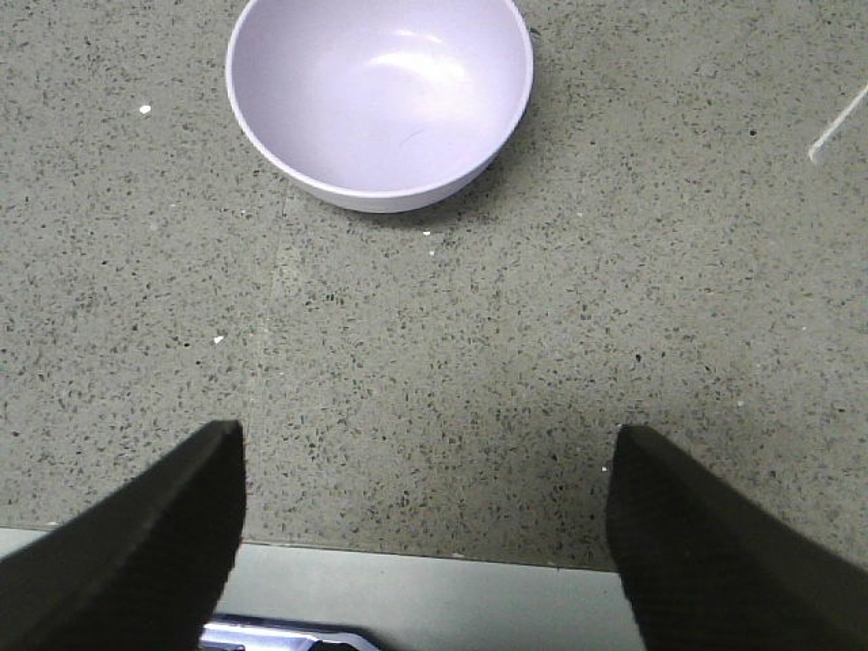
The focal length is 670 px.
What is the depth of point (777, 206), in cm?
33.4
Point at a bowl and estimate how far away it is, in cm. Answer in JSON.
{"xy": [381, 95], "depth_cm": 34.4}
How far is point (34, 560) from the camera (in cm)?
7.3
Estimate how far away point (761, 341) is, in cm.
31.1
